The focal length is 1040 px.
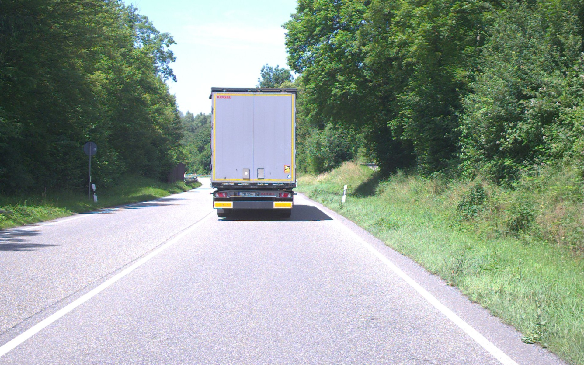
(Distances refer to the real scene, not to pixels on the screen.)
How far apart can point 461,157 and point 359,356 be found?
34.2 m

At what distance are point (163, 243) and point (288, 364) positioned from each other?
13.6 m

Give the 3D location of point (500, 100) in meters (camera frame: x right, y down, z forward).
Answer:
(6.35, -2.35, 31.46)

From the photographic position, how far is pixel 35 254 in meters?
18.9

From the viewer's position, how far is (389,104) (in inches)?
2298

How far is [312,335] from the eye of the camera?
983 cm

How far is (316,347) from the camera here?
9.14m

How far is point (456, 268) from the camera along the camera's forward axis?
48.7 ft

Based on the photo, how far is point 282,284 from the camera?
14.2m

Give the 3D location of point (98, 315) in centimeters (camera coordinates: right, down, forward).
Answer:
(-201, 142, 1094)

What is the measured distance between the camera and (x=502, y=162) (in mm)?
31822

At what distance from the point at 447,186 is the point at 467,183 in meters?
3.08

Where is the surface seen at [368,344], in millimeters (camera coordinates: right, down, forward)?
(699, 1474, 9310)

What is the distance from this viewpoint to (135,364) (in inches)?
322

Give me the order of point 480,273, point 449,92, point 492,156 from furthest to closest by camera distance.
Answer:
point 449,92 → point 492,156 → point 480,273

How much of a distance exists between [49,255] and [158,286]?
5.39 meters

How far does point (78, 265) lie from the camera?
54.4ft

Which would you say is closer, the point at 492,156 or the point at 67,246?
the point at 67,246

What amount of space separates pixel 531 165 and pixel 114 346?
2220cm

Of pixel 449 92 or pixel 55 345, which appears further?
pixel 449 92

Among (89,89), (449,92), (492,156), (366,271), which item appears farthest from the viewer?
(89,89)

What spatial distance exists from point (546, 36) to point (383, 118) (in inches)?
1338
